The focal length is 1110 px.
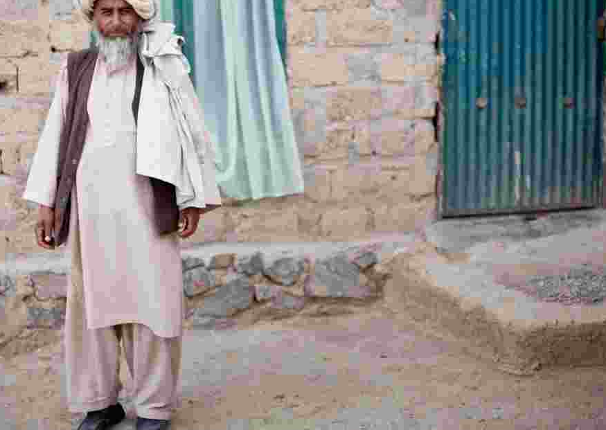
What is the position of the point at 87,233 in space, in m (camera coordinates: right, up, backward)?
(-0.85, -0.07, -4.37)

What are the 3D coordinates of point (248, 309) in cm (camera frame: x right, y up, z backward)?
(-30, -52, -610)

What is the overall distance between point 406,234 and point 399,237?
8 centimetres

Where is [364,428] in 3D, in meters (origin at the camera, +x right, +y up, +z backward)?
(0.26, -0.89, -4.64)

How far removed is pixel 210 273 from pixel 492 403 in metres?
1.82

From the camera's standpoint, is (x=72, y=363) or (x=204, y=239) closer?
(x=72, y=363)

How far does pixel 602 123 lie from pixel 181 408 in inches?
127

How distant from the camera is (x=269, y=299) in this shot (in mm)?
6114

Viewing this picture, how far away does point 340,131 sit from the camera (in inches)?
242

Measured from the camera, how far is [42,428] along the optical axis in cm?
482

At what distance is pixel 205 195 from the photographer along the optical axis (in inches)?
175

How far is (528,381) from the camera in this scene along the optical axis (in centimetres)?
504

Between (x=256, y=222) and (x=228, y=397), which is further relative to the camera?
(x=256, y=222)

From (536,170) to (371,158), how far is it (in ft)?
3.47

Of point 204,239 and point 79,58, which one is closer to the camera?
point 79,58

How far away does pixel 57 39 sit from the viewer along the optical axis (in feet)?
18.9

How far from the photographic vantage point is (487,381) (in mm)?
5092

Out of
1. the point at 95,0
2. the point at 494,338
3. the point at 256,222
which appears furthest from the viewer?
the point at 256,222

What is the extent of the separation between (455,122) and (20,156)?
8.06 feet

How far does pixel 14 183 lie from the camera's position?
5840 mm

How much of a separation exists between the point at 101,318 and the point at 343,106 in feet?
7.40

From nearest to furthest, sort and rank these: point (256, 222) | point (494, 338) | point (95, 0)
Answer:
point (95, 0) → point (494, 338) → point (256, 222)

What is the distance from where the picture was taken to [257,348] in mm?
5784
